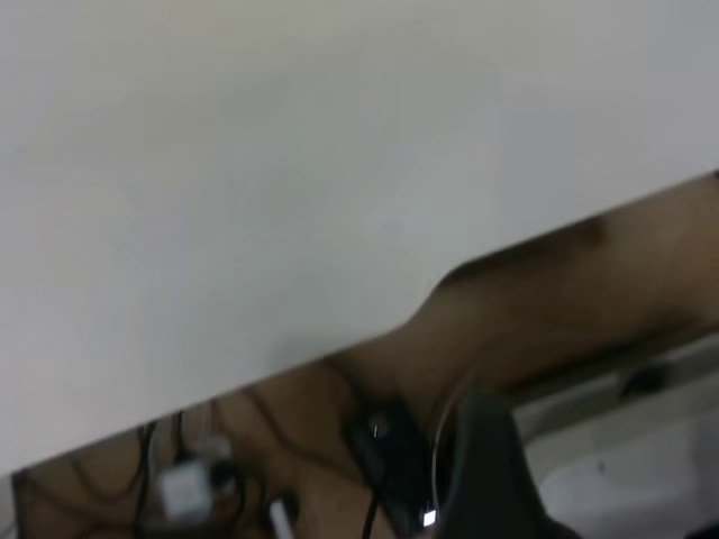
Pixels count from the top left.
(1) Depth estimate for the spot at 65,188, please. Tell me briefly.
Solution: Estimated at 44.6 centimeters.
(2) Are the camera and the spot at 193,83 more than 73 centimeters apart? Reply YES or NO.
Solution: NO
(3) Check whether the distance from the camera to the spot at 637,42 is below 60 centimeters. Reply YES or NO.
Solution: YES
(4) distance camera the spot at 607,208
Answer in a sentence.
Solution: The depth is 44.8 centimeters.
(5) What depth does the camera see the spot at 530,128 at? Answer in a sentence.
Solution: I'd estimate 44.8 centimeters.
